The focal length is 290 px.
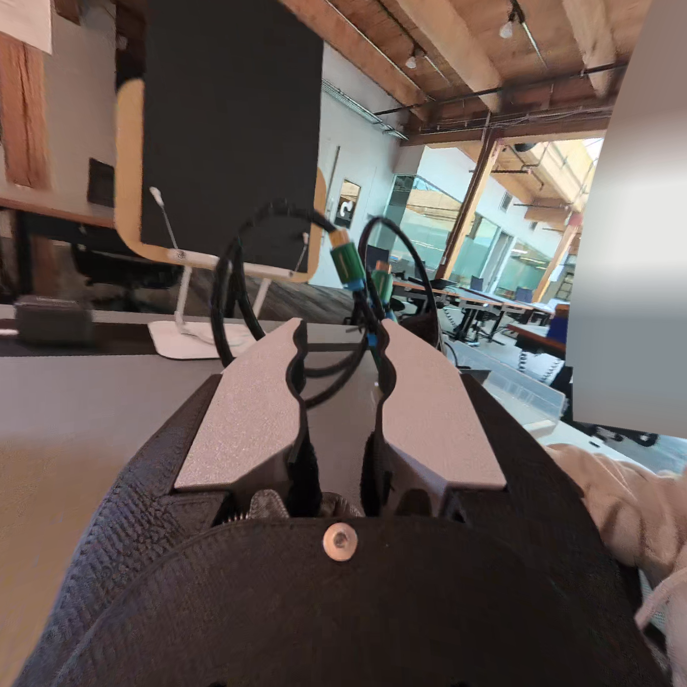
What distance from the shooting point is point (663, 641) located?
247mm

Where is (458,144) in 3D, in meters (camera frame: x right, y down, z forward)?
(1.871, -3.248, 4.702)

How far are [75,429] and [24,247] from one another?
178.9 centimetres

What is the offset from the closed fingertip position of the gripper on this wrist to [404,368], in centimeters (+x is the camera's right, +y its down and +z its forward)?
(2.1, 1.8, -4.8)

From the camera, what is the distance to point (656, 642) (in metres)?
0.246

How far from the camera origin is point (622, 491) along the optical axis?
287 millimetres

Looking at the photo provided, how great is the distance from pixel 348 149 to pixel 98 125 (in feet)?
13.296

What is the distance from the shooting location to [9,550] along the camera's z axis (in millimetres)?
188

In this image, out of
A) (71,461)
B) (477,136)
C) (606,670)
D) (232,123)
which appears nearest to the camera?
(606,670)

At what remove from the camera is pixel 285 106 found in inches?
20.38

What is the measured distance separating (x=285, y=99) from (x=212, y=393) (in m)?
0.627

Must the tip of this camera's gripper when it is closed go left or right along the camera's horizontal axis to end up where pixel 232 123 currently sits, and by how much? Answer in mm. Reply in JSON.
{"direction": "left", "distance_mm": 179}

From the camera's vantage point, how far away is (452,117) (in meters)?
4.687

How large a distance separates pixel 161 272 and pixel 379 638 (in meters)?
1.871

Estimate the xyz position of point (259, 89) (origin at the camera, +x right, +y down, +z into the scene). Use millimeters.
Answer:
(-141, -427, 485)

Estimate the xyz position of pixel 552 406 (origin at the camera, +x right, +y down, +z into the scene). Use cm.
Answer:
(38.5, 11.6, 53.0)

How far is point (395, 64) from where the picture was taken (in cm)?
410.2

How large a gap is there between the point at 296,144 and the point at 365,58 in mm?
4815

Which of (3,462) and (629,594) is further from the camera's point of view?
(629,594)

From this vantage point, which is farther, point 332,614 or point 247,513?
point 247,513

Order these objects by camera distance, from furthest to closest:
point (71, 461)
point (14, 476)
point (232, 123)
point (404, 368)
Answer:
point (232, 123) → point (71, 461) → point (14, 476) → point (404, 368)

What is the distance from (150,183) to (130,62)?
7.030 meters

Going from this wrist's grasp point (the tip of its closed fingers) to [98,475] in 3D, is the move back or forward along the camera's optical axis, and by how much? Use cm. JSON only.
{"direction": "forward", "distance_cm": 10.8}

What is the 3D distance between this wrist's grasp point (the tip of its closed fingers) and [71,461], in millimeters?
291

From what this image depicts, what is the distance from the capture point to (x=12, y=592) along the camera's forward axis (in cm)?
17.1

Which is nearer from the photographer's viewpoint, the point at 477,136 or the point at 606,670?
the point at 606,670

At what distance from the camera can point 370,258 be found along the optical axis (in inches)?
132.63
